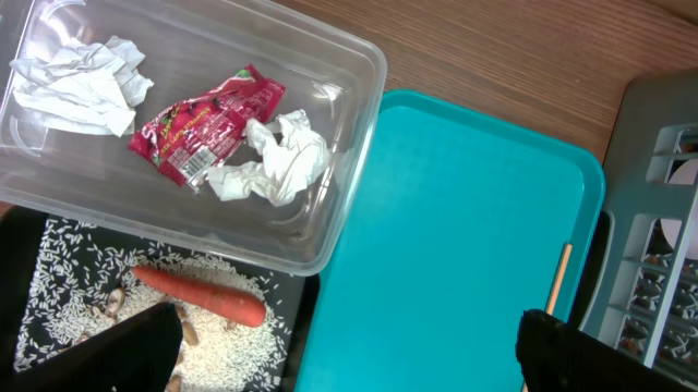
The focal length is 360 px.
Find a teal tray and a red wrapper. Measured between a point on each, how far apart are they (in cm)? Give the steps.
Teal tray: at (481, 192), depth ≈ 40.1 cm
Red wrapper: at (190, 139), depth ≈ 32.3 cm
Gap in the image plane ≈ 29.8 cm
Depth gap = 40.1 - 32.3 = 7.8 cm
Straight-line distance = √(gap in the image plane² + depth gap²) = √(29.8² + 7.8²) = 30.8 cm
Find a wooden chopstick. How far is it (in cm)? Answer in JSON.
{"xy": [563, 262], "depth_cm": 42.0}
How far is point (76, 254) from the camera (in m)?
0.33
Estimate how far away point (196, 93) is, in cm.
33.8
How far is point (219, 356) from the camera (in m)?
0.36
